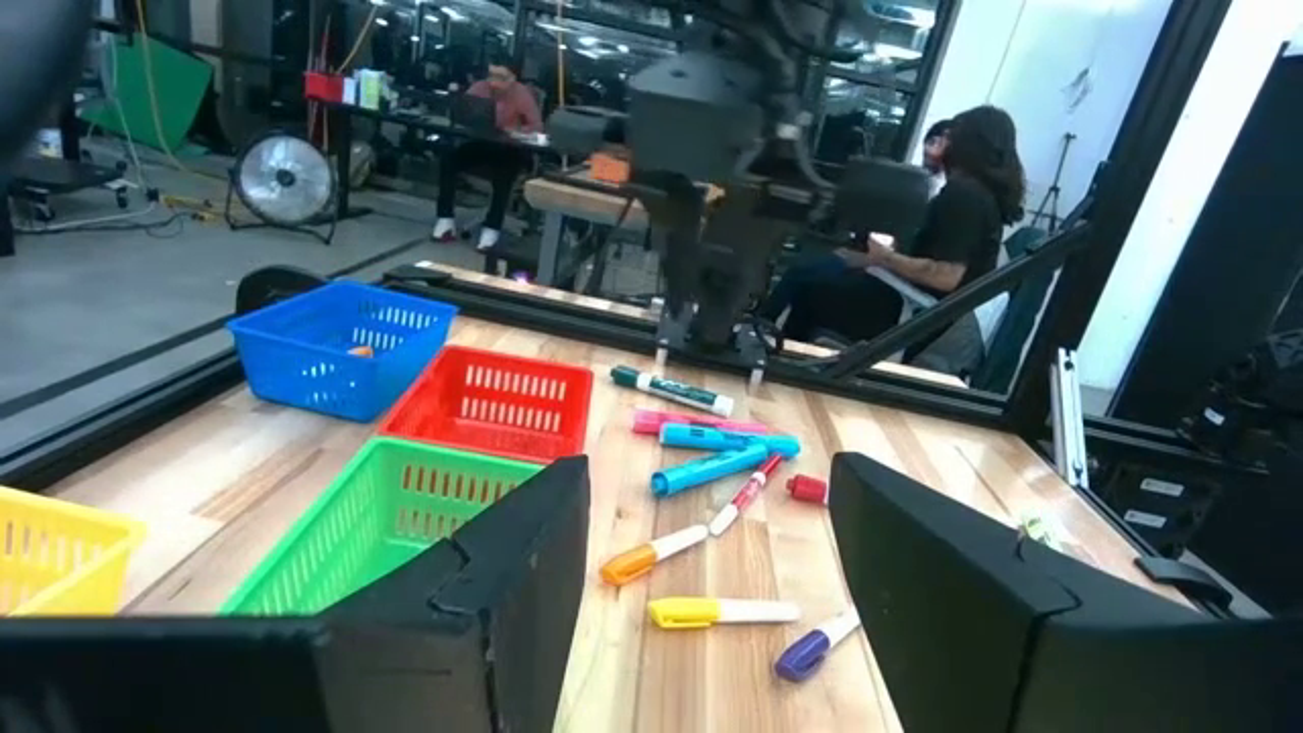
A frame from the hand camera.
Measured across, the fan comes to 54 cm.
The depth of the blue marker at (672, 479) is 47 cm.
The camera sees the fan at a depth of 351 cm.
